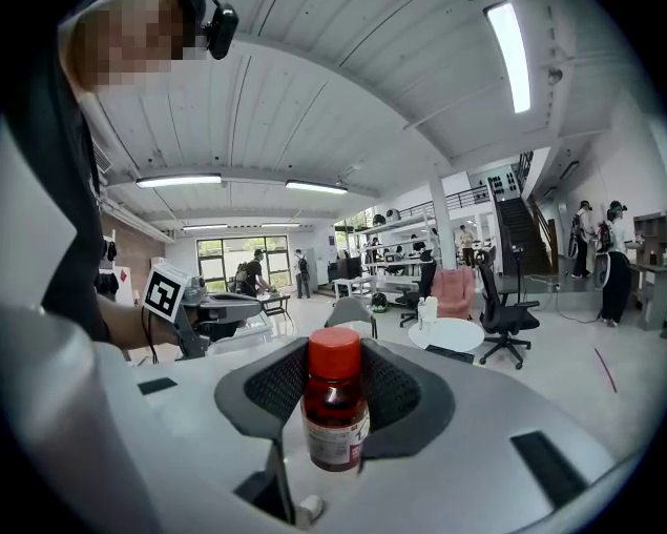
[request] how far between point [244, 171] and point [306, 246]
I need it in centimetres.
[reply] Looks like 380.2 centimetres.
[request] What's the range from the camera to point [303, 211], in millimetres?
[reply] Its depth is about 4757 millimetres.
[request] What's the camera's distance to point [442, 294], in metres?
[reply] That's 2.238 metres.
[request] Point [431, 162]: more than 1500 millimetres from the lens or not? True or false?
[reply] true
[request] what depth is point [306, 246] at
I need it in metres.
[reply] Maybe 5.851 metres.
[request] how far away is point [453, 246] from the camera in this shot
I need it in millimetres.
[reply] 2608 millimetres or so.
